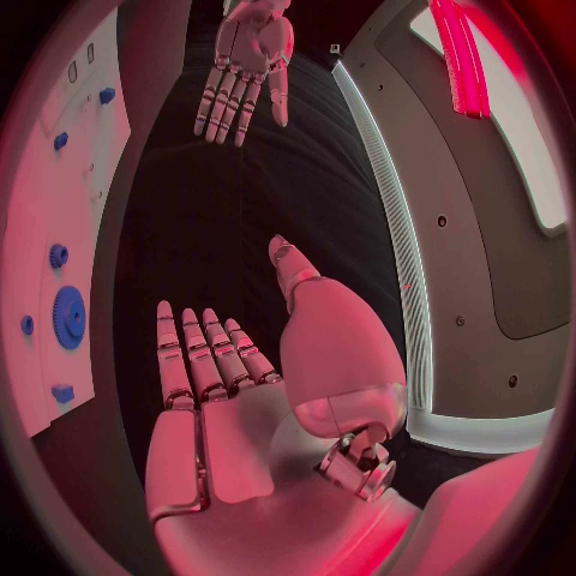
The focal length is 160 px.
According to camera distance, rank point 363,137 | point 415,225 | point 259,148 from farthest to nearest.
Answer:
point 363,137 → point 415,225 → point 259,148

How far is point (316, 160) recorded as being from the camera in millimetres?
830

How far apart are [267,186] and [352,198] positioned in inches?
21.61

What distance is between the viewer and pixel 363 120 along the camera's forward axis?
1.214 meters

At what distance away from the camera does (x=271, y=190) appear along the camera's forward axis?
0.651 m

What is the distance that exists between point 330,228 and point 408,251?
0.688 meters

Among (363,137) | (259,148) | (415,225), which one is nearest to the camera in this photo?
(259,148)

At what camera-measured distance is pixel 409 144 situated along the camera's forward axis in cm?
85.0

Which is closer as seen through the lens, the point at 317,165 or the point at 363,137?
the point at 317,165

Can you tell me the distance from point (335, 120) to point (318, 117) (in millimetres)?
232

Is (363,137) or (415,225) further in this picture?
(363,137)

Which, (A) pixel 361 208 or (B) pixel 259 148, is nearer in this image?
(B) pixel 259 148

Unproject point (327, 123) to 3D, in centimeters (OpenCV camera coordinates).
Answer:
(36.2, -109.2, 104.0)

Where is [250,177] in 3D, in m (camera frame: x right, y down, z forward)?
(-0.141, -0.383, 0.624)

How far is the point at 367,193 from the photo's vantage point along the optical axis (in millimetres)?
973

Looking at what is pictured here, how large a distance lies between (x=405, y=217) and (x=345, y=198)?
1.850ft

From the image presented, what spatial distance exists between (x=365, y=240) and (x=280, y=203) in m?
0.515

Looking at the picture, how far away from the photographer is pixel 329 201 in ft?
2.567

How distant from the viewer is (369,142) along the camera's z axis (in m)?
1.184

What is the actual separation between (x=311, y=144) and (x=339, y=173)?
228 mm

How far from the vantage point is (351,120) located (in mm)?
1274

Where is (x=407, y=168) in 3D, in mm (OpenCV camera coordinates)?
(966, -744, 903)

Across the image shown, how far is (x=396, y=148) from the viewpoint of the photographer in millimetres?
955
